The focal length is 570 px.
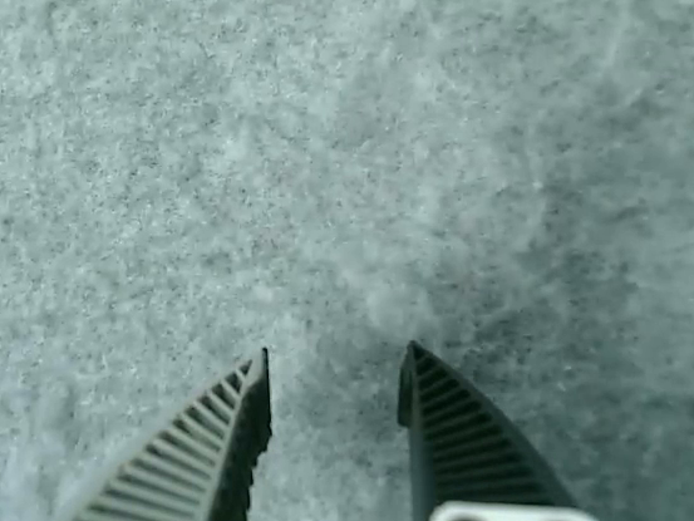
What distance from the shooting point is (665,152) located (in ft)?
0.503

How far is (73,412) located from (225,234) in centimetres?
7.6

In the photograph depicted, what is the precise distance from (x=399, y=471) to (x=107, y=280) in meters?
0.111

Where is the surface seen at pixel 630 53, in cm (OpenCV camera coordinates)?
(7.8, -5.7, 16.0)

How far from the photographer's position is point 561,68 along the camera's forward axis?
16.3 centimetres

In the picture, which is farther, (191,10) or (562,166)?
(191,10)

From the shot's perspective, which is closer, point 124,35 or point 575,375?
point 575,375

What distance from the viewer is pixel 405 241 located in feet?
0.542

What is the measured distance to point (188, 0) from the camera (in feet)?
0.644

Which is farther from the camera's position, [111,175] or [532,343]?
[111,175]

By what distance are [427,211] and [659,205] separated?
0.060 m

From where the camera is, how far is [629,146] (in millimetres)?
156

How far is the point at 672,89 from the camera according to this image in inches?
6.13

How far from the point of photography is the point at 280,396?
0.167m

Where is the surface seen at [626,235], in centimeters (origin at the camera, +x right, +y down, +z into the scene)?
(7.4, -0.7, 15.2)

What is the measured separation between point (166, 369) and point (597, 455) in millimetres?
126

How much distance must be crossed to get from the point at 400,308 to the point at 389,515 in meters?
0.057

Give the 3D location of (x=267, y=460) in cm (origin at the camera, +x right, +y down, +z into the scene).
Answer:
(-2.3, 5.8, 16.4)

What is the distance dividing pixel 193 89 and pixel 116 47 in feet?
0.120

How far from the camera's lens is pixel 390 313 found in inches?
6.43

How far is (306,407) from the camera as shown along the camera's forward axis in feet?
0.540
